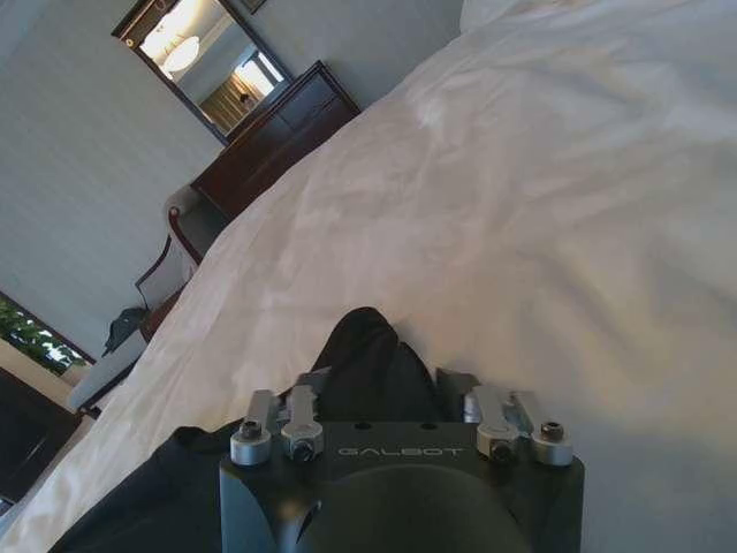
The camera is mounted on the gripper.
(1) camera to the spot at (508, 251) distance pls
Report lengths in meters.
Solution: Its depth is about 0.287 meters.
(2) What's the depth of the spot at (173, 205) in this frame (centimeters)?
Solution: About 264.2 centimeters from the camera.
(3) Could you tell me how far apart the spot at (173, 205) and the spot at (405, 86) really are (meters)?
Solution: Just about 1.972 meters.
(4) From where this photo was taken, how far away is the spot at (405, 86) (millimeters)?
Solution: 1090 millimeters.
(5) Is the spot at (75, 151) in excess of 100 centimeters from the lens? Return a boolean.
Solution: true
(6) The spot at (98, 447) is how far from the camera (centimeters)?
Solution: I'd say 55.5 centimeters.
